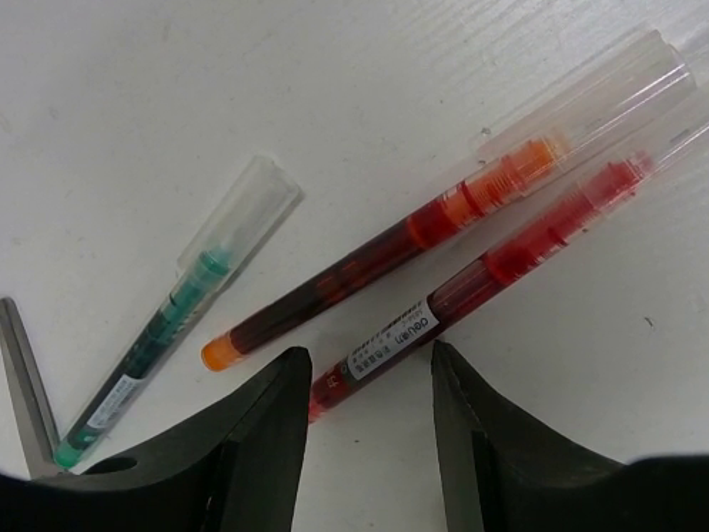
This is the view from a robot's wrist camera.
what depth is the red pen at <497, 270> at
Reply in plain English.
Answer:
Maybe 13.3 cm.
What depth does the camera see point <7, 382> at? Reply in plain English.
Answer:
Its depth is about 21.1 cm.
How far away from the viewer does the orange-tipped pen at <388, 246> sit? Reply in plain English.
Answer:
It's 13.9 cm away.
